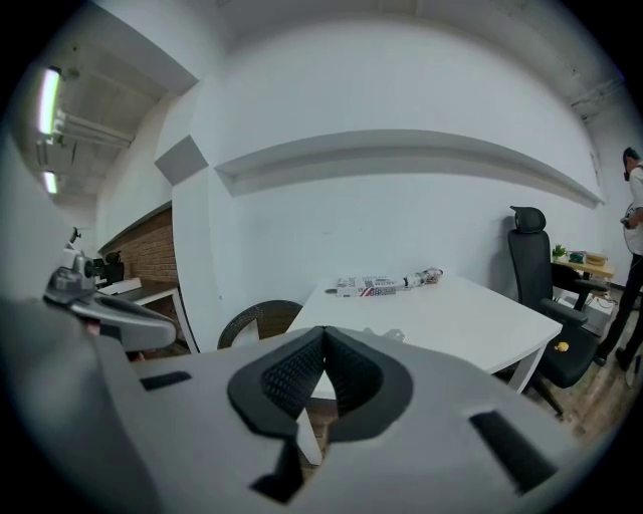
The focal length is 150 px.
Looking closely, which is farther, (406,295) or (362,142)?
(362,142)

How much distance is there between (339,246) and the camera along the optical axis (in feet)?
2.624

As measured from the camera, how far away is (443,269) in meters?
0.716

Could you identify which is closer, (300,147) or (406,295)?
(406,295)

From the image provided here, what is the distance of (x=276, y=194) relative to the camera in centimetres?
83.0

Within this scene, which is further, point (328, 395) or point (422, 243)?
point (422, 243)

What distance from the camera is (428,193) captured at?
69.4 cm

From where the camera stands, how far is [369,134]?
0.592 meters

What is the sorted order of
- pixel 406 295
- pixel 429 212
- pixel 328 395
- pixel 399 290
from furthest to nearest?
pixel 429 212
pixel 399 290
pixel 406 295
pixel 328 395

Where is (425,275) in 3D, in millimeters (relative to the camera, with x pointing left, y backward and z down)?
(-503, -653, 107)

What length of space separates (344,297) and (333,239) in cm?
31.5

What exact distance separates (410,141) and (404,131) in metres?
0.107

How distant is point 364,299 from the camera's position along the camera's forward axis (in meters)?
0.600

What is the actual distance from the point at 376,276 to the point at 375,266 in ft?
0.177

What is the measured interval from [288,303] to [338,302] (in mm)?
380

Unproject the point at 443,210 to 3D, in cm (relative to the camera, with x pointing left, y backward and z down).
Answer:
(-66.7, -68.8, -24.0)

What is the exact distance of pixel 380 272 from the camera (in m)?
0.776

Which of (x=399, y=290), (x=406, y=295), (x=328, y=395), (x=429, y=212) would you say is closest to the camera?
(x=328, y=395)

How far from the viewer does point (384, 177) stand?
28.64 inches

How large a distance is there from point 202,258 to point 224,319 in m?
0.376

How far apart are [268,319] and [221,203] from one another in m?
0.755

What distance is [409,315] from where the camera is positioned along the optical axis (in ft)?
1.421

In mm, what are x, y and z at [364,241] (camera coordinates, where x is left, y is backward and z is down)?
(-220, -776, -65)
